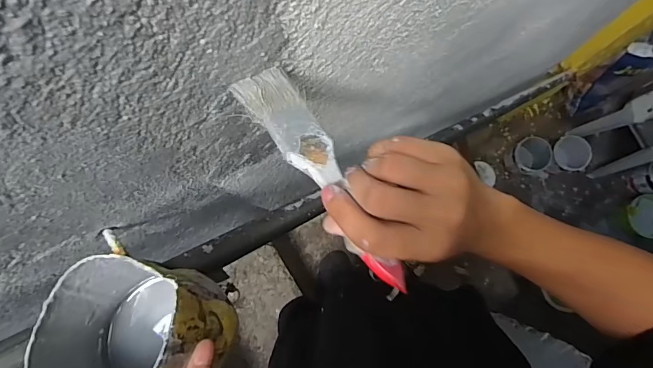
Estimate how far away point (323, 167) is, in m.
0.26
